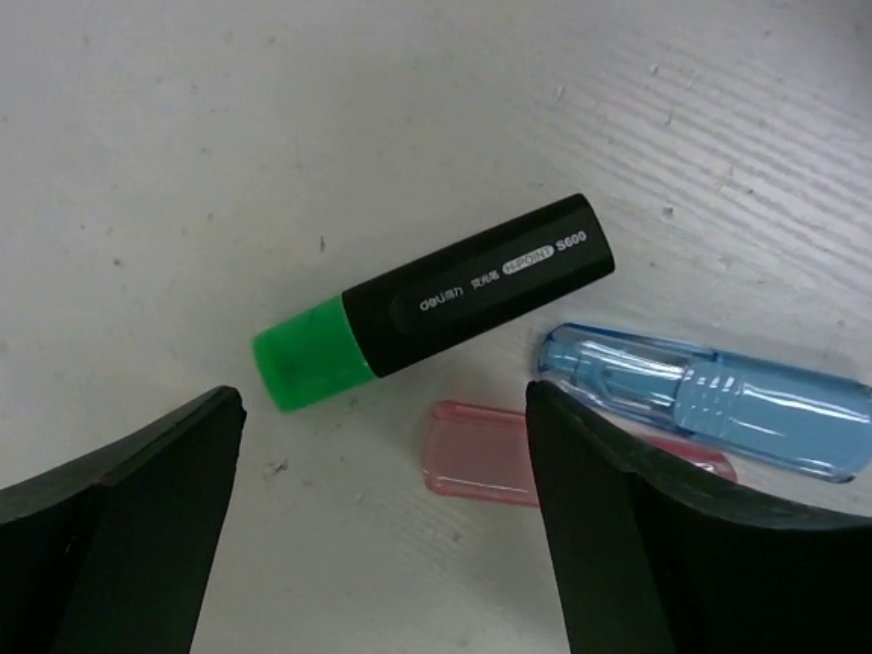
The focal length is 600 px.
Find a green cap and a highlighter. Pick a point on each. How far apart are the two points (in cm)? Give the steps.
Green cap: pixel (308, 356), depth ≈ 17.1 cm
Highlighter: pixel (473, 285), depth ≈ 16.6 cm
Offset across the image ≈ 5.0 cm
Depth offset = 17.1 − 16.6 = 0.5 cm
Distance = √(offset across the image² + depth offset²) = √(5.0² + 0.5²) = 5.0 cm
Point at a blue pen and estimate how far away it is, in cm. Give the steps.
Location: (806, 421)
Opposite edges: (696, 440), (723, 352)
Apparent size = √((723 − 696)² + (440 − 352)²) = 92 px
Physical size ≈ 2.5 cm
Depth = focal length × physical size / apparent size = 600 × 2.5 / 92 = 16.3 cm
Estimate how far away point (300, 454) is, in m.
0.190
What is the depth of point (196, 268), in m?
0.193
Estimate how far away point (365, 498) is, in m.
0.186
